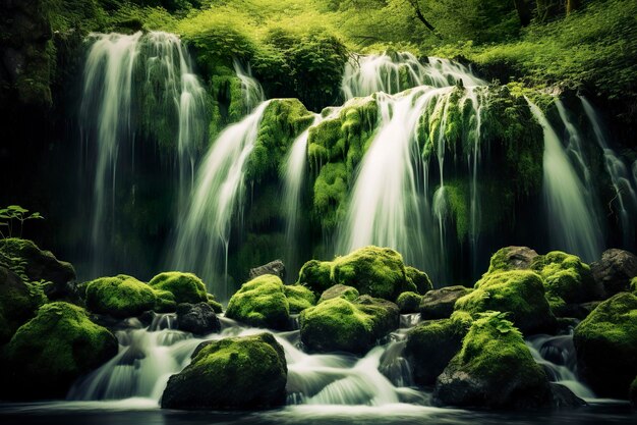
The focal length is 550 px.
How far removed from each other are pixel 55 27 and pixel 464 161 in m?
14.3

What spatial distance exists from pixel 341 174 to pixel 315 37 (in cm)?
779

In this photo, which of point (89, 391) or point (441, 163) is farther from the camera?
point (441, 163)

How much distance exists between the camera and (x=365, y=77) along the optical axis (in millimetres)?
19062

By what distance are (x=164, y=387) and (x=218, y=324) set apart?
1927mm

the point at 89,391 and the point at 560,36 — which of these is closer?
the point at 89,391

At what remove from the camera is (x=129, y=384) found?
736 centimetres

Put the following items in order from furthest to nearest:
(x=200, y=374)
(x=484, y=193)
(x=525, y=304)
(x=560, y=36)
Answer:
(x=560, y=36)
(x=484, y=193)
(x=525, y=304)
(x=200, y=374)

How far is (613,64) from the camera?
17688 mm

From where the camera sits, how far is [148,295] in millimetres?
9750

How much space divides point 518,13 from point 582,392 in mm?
20633

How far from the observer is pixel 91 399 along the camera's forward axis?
702 cm

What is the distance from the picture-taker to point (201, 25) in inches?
725

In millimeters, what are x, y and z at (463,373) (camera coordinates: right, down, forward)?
(1685, 1868, 6336)

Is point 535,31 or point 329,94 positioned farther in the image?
point 535,31

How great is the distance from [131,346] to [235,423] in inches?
135

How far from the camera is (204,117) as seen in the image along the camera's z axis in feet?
54.9

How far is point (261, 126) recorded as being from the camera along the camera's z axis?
612 inches

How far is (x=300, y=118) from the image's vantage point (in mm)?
15461

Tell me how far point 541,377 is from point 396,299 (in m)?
3.88

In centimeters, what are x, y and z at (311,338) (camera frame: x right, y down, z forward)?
(-10, 190, 820)

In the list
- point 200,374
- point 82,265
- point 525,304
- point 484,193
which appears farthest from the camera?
point 82,265

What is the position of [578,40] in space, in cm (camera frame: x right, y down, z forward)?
(954, -631, 2000)
